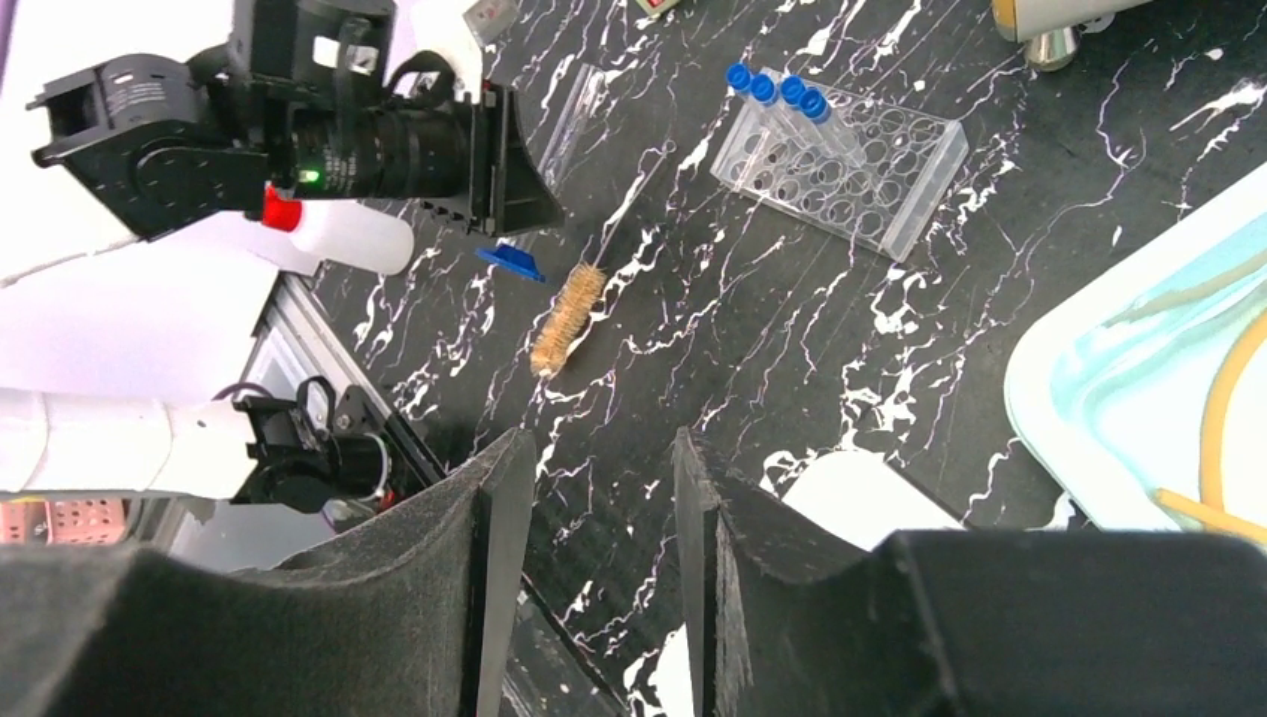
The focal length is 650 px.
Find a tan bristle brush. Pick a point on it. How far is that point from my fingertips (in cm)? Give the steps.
Where the fingertips would meet: at (600, 442), depth ≈ 14.9 cm
Tan bristle brush: at (578, 298), depth ≈ 50.1 cm
Ahead = object depth - fingertip depth = 50.1 - 14.9 = 35.2 cm
Right of the fingertips ≈ -3.5 cm
Down from the fingertips ≈ -6.9 cm
Straight-line distance = sqrt(ahead^2 + right^2 + down^2) = sqrt(35.2^2 + (-3.5)^2 + (-6.9)^2) = 36.0 cm
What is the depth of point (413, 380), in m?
0.63
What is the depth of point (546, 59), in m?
0.58
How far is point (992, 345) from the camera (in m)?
0.35
